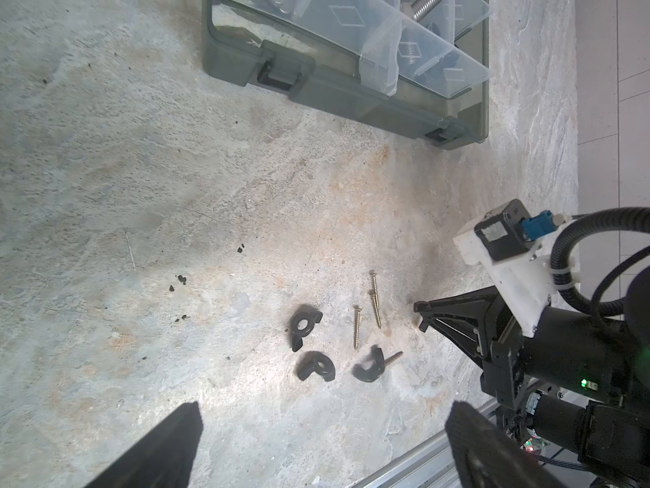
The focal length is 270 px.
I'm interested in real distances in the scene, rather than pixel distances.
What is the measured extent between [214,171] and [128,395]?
15.7 centimetres

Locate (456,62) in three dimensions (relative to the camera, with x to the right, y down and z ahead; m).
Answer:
(0.138, -0.178, 0.297)

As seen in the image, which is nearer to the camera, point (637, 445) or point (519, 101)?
point (637, 445)

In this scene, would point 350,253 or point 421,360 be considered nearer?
point 350,253

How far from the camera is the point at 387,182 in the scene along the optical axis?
0.993 feet

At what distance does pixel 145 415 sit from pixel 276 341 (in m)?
0.100

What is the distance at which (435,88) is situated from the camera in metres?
0.341

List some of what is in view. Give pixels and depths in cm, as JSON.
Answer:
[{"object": "case", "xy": [349, 101], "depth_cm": 23.9}]

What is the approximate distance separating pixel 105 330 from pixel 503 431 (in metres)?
0.516

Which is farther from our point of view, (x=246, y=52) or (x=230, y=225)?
(x=230, y=225)

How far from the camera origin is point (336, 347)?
26.1 centimetres

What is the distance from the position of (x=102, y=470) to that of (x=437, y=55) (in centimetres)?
42.6

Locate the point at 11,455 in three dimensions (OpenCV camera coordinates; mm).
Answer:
(-179, 112, 146)

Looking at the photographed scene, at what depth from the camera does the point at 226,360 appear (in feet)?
0.683

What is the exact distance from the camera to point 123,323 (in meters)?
0.177

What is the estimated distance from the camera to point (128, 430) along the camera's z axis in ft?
0.572

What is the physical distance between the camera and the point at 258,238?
0.226 metres

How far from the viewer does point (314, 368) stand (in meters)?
0.233
